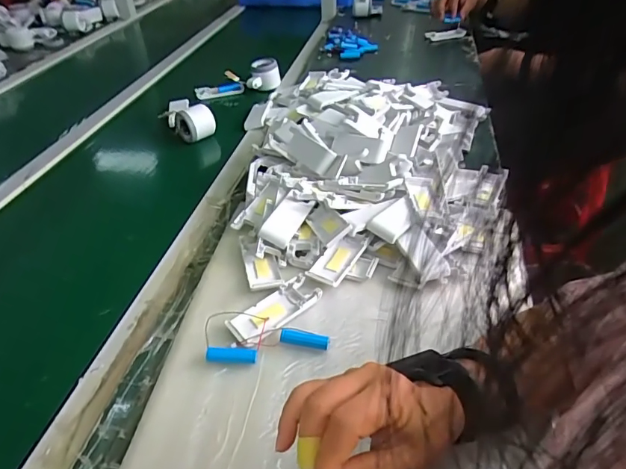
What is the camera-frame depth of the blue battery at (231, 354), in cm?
46.3
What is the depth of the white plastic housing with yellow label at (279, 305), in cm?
50.1
